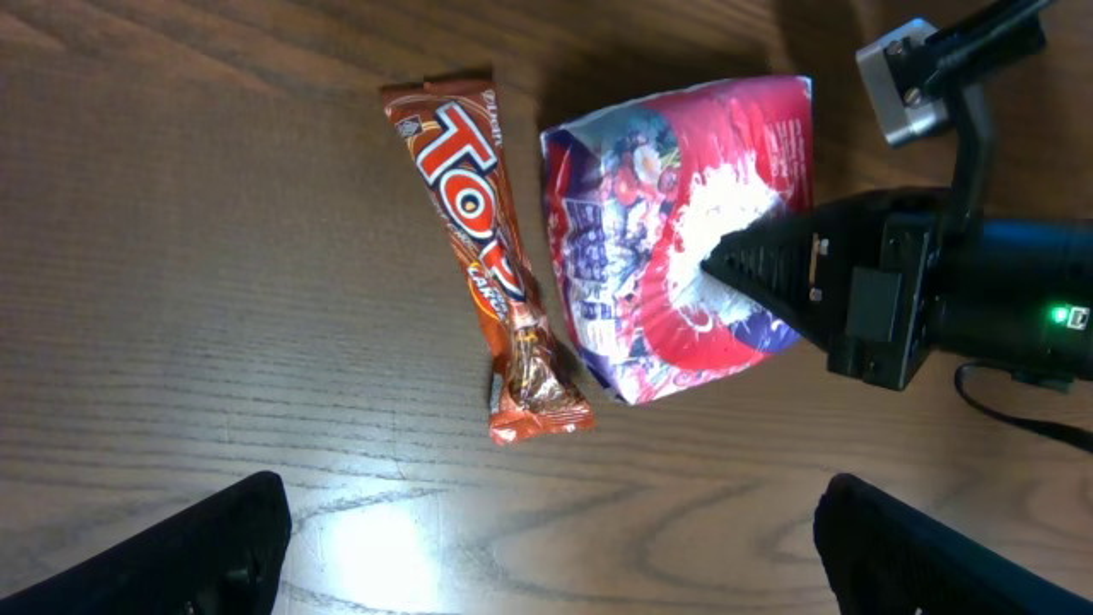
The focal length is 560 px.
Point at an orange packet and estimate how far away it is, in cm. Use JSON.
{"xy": [441, 113], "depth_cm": 23.4}
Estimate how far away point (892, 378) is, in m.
0.200
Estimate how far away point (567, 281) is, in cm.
24.9
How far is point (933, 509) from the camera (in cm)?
40.3
